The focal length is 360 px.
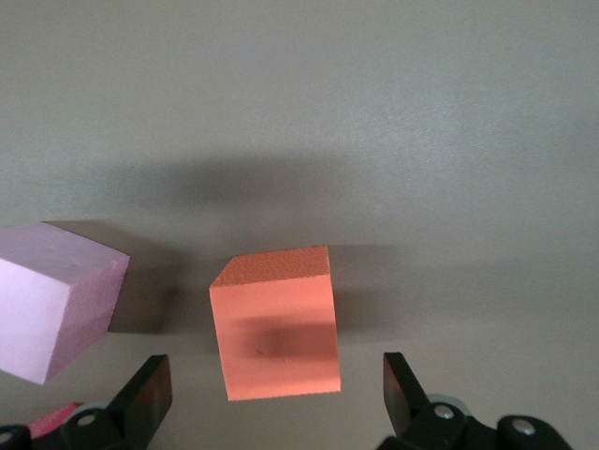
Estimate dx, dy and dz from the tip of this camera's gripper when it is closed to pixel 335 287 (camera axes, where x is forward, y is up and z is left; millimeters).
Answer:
(69, 21, -33)

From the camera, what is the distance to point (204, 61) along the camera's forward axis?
21.3 cm

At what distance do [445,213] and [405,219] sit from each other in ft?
0.079

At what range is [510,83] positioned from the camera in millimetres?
207

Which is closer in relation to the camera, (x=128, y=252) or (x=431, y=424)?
(x=431, y=424)

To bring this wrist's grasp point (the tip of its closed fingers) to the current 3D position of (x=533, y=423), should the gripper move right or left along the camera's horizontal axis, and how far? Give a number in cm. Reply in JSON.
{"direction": "right", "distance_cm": 7.2}

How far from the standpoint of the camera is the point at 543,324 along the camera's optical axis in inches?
9.10

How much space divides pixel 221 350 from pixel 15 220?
170 millimetres

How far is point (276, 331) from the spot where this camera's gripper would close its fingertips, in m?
0.016

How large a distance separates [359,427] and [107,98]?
271mm

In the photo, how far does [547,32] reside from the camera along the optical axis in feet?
0.660

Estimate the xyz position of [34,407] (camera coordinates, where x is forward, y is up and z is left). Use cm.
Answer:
(25.8, -13.0, 19.2)

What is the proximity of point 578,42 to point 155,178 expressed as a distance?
25.8 cm

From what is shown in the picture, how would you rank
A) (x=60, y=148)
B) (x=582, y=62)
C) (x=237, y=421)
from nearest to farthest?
(x=582, y=62) → (x=60, y=148) → (x=237, y=421)

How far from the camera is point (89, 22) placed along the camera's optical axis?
21.2 centimetres

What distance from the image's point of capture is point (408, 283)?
230 mm

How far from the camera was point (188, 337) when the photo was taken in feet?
0.798

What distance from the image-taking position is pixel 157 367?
5.35 inches

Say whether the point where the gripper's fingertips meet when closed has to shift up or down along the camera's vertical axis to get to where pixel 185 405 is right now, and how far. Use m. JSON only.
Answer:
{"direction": "down", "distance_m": 0.066}

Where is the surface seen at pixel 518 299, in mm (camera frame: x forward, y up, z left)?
(229, -47, -139)

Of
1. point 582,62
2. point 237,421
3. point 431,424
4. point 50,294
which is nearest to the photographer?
point 431,424

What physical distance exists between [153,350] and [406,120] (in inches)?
8.75

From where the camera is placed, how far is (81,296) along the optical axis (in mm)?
193

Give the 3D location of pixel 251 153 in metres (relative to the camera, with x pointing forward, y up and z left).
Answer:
(0.221, 0.044, 0.031)

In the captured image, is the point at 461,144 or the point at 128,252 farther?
the point at 128,252

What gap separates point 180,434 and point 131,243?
0.141 m
